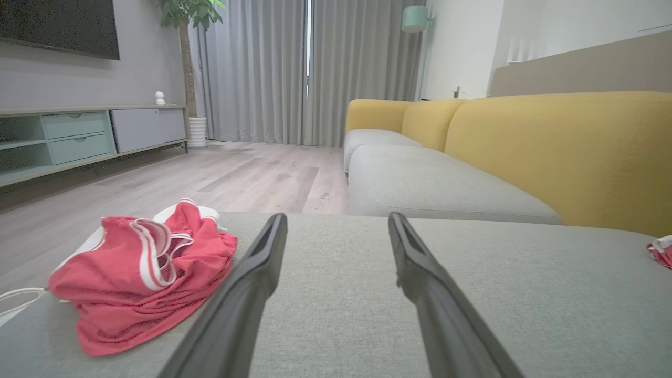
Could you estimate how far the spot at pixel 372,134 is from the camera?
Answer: 7.3ft
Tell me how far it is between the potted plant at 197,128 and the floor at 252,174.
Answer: 4.6ft
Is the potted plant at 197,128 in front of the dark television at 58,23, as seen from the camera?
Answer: no
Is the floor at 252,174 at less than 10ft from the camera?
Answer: yes
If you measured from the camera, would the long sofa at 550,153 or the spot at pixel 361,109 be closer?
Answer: the long sofa at 550,153
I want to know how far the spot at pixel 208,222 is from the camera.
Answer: 1.1ft
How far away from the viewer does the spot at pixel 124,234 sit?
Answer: 0.9ft
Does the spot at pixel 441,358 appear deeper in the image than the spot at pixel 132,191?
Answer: no
